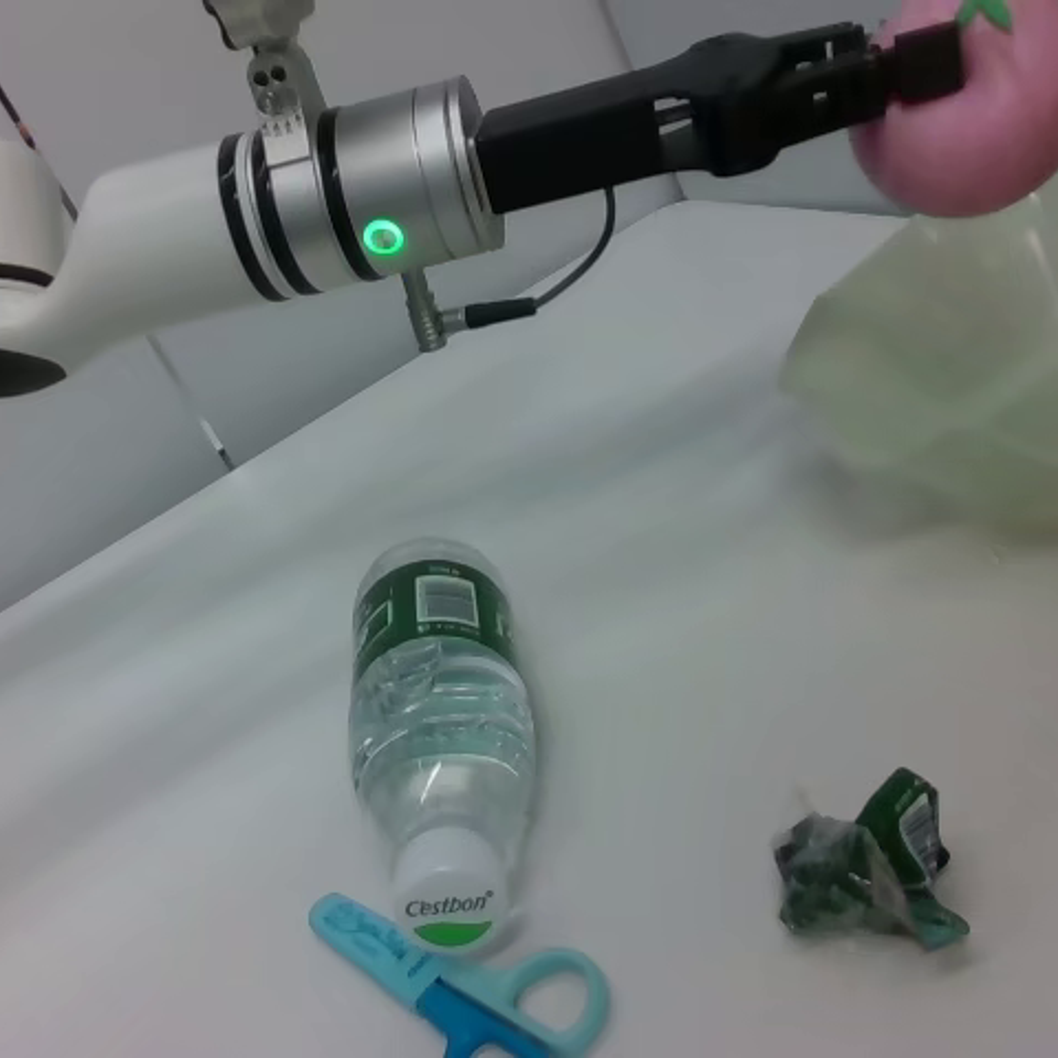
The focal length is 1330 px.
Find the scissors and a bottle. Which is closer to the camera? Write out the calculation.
Scissors: at (470, 1001), depth: about 36.8 cm
Bottle: at (439, 710), depth: about 40.7 cm
Compare the depths: 36.8 < 40.7
Closer: scissors
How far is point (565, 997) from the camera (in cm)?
36.1
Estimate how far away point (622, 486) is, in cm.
59.6
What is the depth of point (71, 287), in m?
0.465
